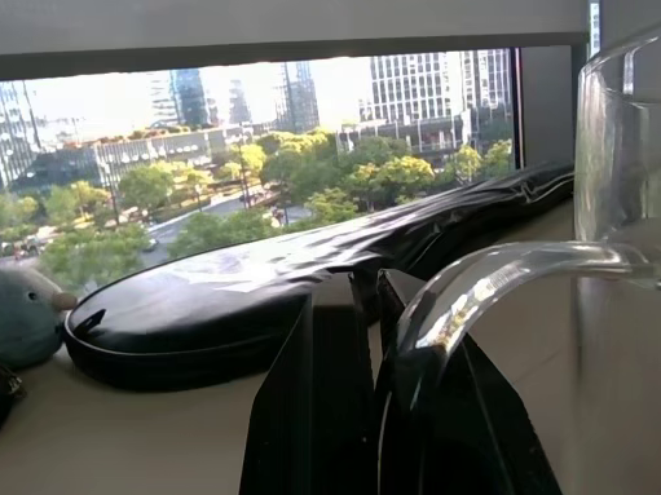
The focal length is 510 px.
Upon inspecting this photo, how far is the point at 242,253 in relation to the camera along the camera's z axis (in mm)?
453

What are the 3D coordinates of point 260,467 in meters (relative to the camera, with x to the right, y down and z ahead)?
(-0.008, 0.026, 0.060)

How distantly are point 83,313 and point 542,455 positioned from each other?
1.172 feet

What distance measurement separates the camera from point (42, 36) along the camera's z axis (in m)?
0.45

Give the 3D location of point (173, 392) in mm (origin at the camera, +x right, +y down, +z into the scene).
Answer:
(-89, 83, 291)

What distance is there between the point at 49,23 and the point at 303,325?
0.50 metres

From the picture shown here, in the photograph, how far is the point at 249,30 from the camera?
21.16 inches

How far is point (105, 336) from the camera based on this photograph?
1.059 feet

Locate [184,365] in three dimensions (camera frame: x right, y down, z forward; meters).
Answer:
(-0.081, 0.066, 0.286)

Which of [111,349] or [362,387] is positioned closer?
[362,387]

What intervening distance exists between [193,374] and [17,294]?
146 millimetres

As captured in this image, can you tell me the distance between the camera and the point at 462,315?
0.07 metres

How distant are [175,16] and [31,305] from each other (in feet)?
1.03

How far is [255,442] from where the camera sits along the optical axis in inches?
2.44

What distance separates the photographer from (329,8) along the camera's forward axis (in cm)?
59.1

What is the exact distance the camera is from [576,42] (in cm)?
91.6

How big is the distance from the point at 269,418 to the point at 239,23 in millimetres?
541

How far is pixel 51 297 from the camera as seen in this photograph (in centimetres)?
35.7

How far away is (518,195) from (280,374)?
40.0cm
